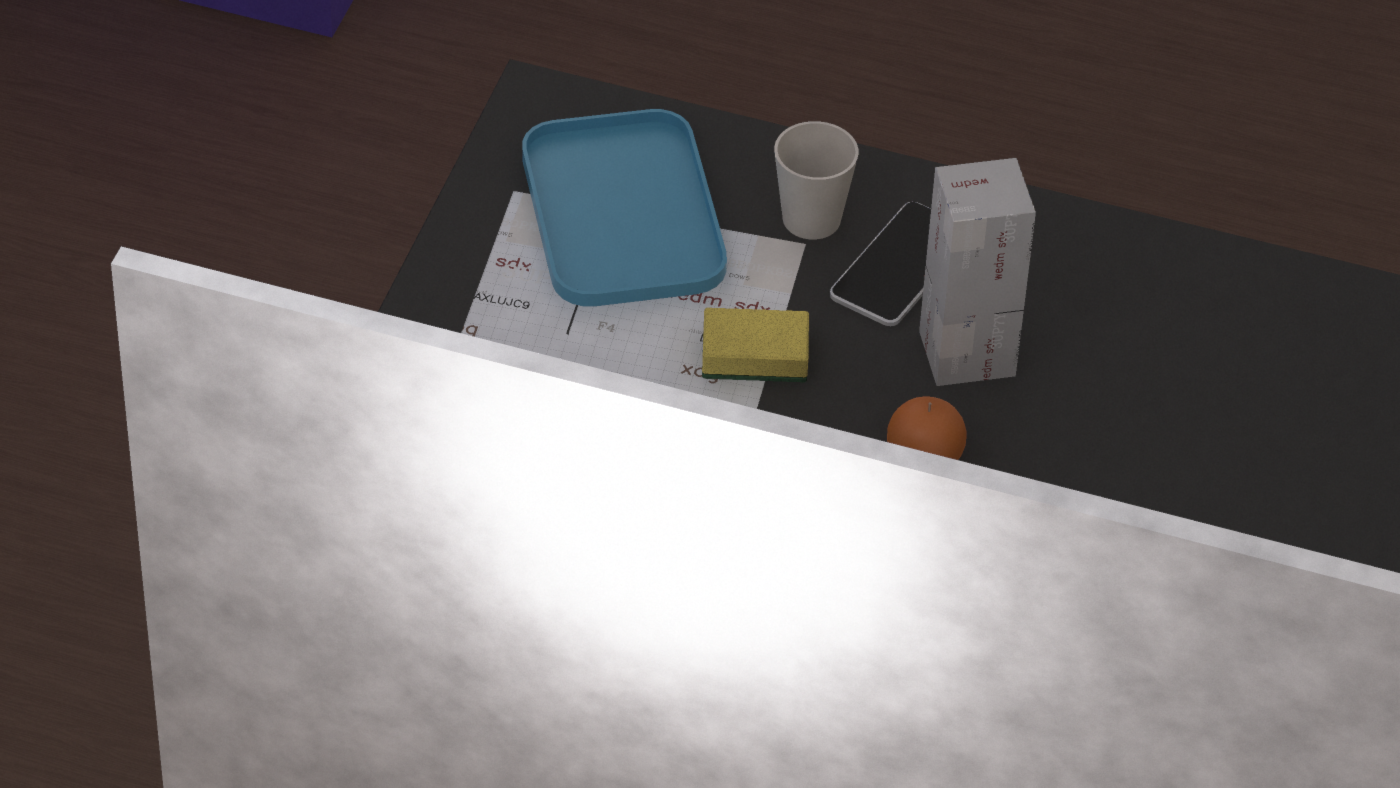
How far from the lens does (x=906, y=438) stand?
3.911m

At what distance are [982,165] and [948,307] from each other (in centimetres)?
13.6

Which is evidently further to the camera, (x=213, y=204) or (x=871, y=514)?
(x=213, y=204)

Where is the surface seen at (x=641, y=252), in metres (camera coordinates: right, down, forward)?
(-0.056, -0.136, 4.134)

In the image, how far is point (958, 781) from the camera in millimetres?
3457

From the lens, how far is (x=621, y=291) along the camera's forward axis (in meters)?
4.079

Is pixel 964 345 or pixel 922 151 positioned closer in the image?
pixel 964 345

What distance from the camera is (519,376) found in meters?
3.274

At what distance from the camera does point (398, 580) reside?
3.500m

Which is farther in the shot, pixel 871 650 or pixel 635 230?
pixel 635 230

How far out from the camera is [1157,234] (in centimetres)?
417.7

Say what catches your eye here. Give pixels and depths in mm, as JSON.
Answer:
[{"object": "tray", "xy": [623, 208], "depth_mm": 4174}, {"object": "cup", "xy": [814, 177], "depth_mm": 4084}]

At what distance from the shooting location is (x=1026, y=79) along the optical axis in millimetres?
5252

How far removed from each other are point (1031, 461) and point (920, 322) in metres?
0.190

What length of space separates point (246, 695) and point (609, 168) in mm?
778

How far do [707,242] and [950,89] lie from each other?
115.2cm

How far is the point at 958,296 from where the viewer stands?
12.940 feet

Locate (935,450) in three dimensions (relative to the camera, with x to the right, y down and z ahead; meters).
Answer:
(0.215, 0.052, 3.908)
